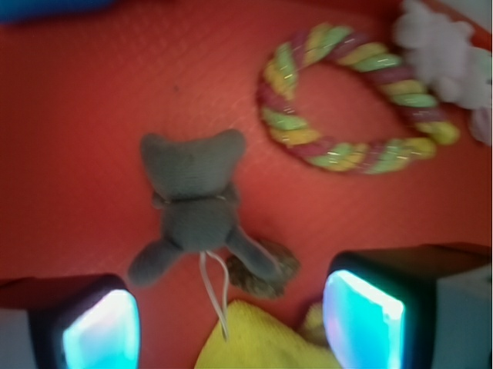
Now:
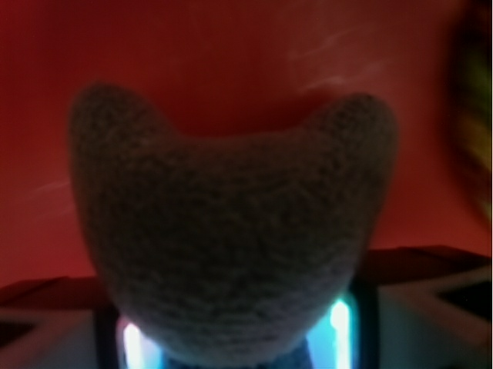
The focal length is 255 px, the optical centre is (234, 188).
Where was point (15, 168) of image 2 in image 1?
[72, 227]
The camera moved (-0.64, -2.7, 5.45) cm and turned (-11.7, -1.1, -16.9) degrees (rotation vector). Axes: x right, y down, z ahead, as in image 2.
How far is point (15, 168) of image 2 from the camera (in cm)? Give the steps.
In image 1: (72, 227)
Lens distortion: too large to triangulate
Depth ≈ 9.1 cm
